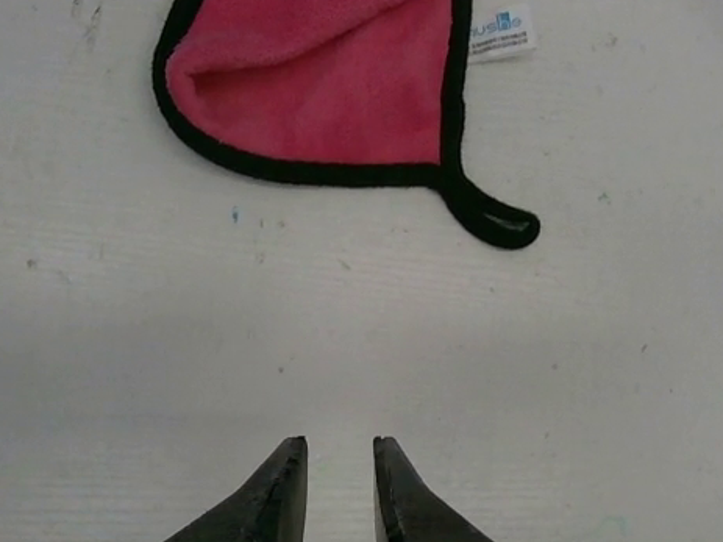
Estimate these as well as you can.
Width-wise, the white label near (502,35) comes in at 2.6 cm.
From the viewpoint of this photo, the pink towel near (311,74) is 23.4 cm away.
